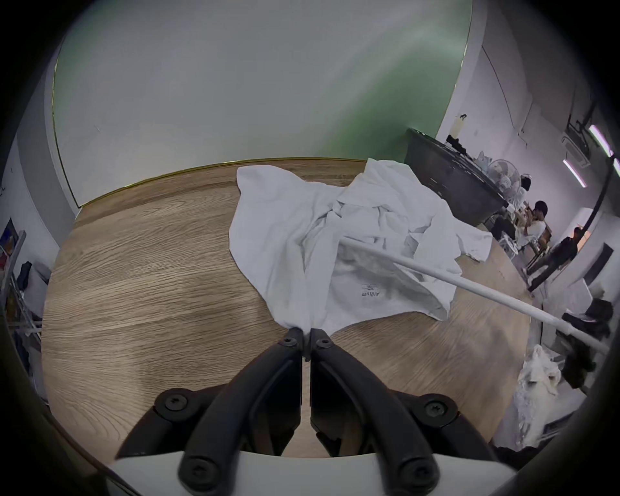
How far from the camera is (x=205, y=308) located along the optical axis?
0.16 metres

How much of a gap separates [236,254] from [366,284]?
0.15 m

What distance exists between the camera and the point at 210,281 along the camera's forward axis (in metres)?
0.18

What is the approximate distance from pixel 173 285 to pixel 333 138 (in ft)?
1.50

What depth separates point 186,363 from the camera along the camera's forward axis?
0.12m

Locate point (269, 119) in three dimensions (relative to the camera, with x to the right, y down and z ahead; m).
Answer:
(-0.085, -0.269, 0.316)

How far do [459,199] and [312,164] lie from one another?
1.192 feet

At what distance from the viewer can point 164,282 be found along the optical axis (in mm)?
164

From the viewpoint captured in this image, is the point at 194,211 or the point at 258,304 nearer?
the point at 258,304

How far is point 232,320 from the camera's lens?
161 millimetres

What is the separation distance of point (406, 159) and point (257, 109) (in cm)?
40.9

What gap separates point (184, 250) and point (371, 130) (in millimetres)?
526

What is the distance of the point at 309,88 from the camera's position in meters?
0.29

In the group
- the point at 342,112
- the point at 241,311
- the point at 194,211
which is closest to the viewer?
the point at 241,311

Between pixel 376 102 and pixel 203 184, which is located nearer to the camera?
pixel 203 184

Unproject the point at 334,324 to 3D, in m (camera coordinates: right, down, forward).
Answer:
(0.024, 0.076, 0.174)

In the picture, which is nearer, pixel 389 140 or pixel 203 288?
pixel 203 288

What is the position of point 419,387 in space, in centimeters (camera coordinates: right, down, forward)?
(12.3, 15.6, 14.2)

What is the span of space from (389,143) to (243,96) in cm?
44.9

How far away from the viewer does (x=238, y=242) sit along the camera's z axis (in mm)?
214

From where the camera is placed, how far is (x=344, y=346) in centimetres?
16.6

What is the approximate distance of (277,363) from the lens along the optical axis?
0.228 feet

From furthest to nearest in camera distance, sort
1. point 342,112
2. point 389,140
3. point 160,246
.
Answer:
1. point 389,140
2. point 342,112
3. point 160,246
